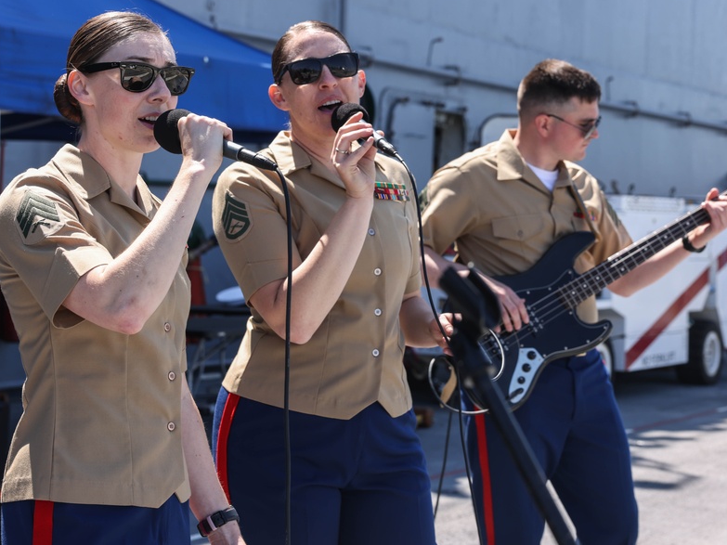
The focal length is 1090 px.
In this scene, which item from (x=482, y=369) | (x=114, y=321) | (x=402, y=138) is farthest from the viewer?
(x=402, y=138)

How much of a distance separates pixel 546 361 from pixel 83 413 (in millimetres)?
1850

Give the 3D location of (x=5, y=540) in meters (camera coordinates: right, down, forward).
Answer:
(-0.67, 0.50, 2.06)

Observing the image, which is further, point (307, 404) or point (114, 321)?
point (307, 404)

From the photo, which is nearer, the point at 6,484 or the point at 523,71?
the point at 6,484

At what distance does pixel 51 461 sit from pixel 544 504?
3.17 feet

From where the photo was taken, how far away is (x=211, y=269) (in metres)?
11.3

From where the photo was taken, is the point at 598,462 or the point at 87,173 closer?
the point at 87,173

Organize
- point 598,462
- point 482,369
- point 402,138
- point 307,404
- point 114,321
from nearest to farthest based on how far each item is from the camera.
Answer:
point 482,369
point 114,321
point 307,404
point 598,462
point 402,138

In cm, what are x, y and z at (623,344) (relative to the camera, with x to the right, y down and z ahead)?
(249, 69, 1039)

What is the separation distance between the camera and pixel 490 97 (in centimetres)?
1489

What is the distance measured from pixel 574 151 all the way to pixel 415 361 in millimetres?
6186

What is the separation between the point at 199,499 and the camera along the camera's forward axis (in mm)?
2303

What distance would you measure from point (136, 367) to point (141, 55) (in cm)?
64

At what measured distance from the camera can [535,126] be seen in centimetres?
374

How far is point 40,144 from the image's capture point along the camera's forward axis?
32.3 feet

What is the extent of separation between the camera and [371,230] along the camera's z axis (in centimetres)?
271

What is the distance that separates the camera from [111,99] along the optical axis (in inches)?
85.9

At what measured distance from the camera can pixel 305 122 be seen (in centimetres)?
275

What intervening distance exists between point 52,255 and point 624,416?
27.4ft

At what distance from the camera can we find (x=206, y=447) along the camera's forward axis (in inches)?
90.9

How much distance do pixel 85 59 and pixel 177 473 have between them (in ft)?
2.79

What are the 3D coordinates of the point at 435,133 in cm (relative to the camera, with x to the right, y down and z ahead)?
(95, -182, 1418)
